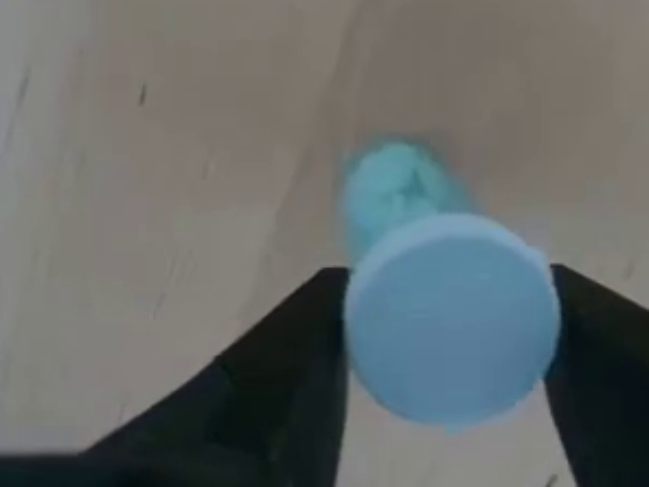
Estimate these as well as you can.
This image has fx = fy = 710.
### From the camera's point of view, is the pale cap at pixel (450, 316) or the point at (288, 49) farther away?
The point at (288, 49) is more distant.

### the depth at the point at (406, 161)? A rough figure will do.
134mm, roughly.

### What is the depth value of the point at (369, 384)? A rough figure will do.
Roughly 88mm from the viewpoint.

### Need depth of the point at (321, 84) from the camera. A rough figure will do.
Roughly 137mm.

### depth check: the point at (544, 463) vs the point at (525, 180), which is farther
It's the point at (544, 463).

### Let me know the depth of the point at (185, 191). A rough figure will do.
Somewhere near 149mm.

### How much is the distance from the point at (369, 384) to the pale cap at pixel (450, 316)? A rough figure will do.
It's about 13mm.

